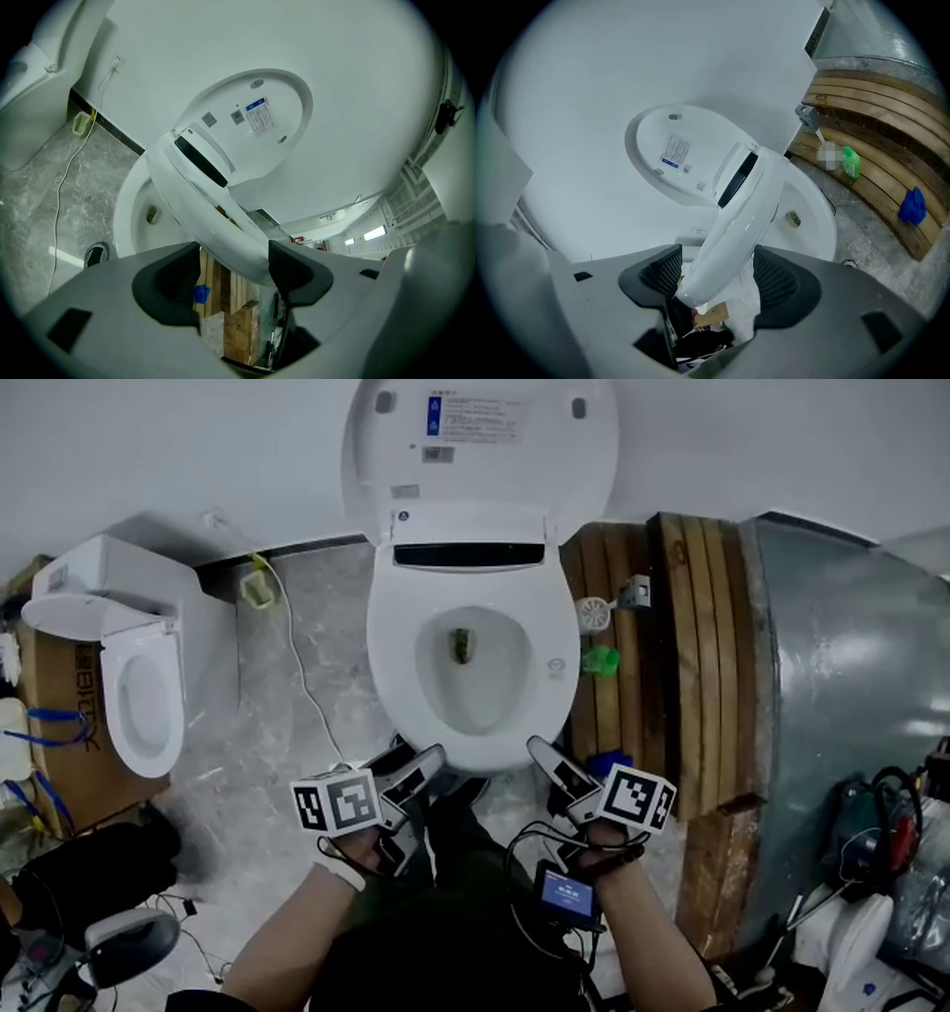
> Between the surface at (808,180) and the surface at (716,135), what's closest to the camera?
The surface at (808,180) is the nearer one.
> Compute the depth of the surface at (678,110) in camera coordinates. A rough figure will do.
Maybe 0.36 metres.
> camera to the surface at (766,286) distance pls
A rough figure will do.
0.06 metres or so.
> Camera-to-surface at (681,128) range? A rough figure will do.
I'd say 0.42 metres.
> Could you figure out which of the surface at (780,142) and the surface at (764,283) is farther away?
The surface at (780,142) is more distant.
